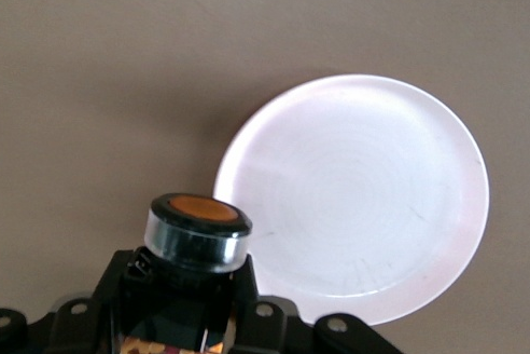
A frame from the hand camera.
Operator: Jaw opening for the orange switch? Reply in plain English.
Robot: 1.3 in or so.
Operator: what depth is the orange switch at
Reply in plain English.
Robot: It's about 5.0 in away.
